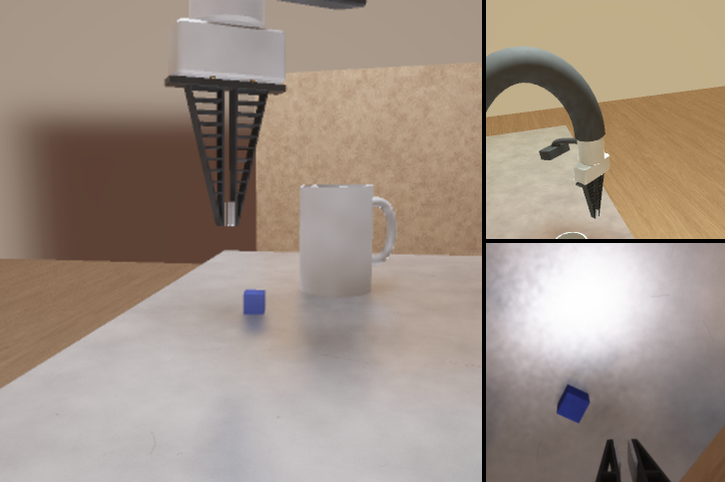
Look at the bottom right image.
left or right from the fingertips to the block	left
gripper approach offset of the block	2.3 in
